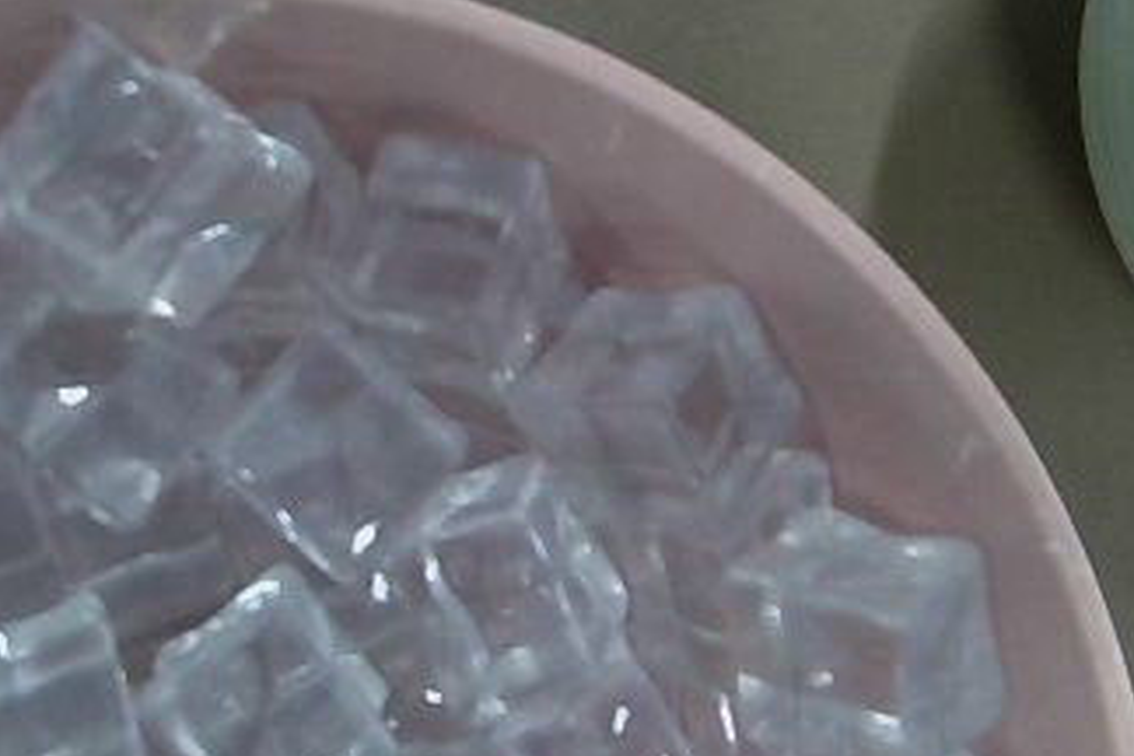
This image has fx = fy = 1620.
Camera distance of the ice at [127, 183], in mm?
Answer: 165
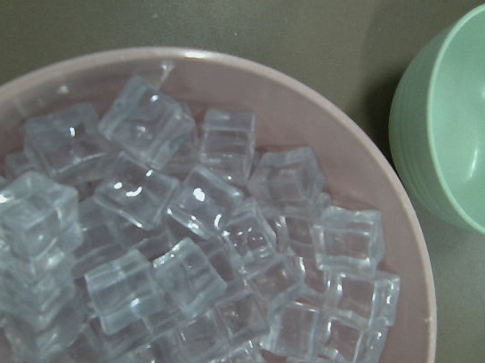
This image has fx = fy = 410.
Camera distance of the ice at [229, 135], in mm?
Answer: 167
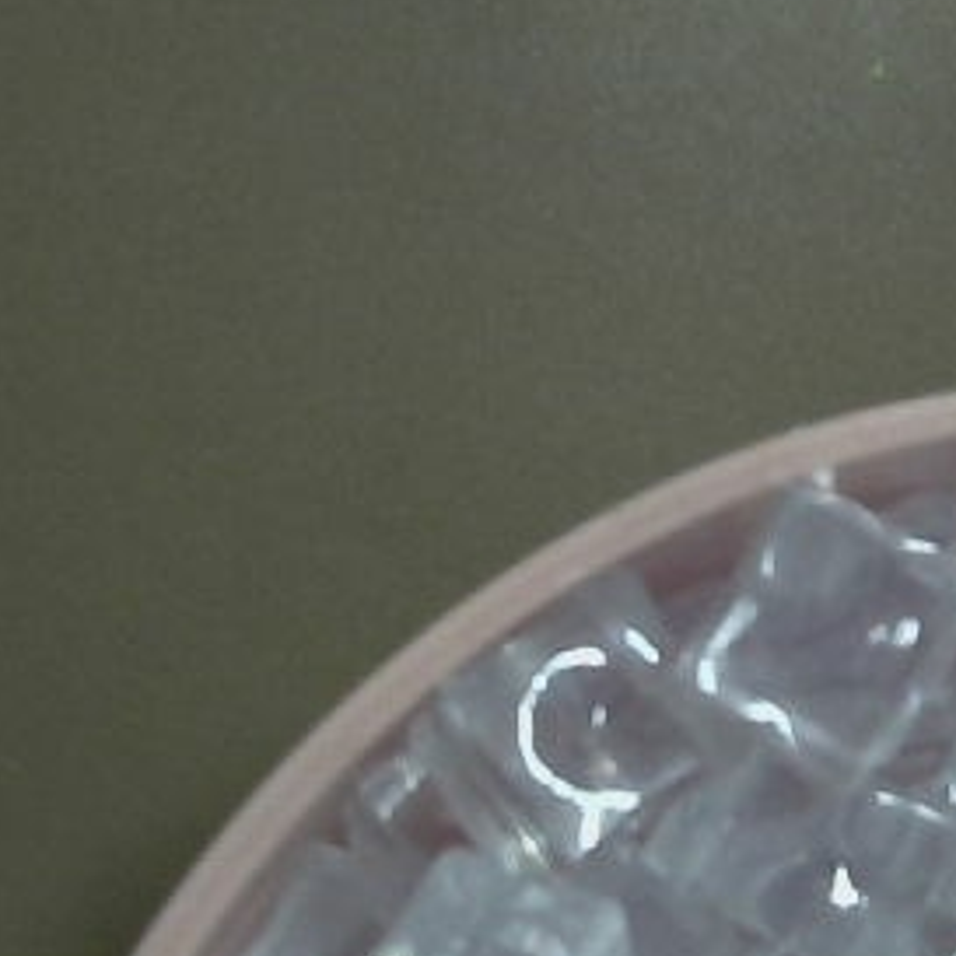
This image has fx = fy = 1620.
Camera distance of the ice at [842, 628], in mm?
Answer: 195
